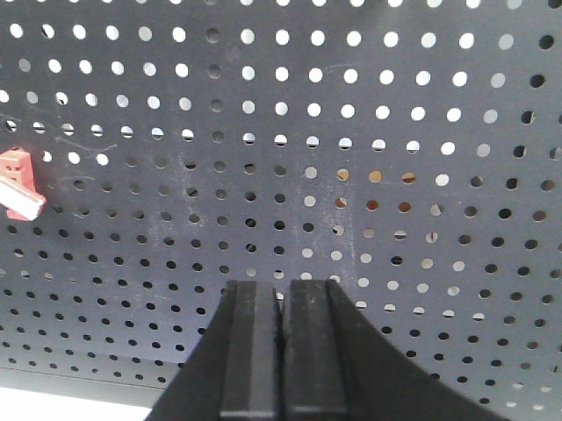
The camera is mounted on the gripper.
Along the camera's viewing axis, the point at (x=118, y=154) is 9.2 inches out.
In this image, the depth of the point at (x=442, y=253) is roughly 9.1 inches.
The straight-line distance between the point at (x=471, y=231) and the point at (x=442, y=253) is 0.8 inches.
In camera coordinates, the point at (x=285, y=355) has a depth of 3.3 inches.
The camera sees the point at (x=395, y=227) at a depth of 9.0 inches.
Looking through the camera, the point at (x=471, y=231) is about 8.8 inches away.
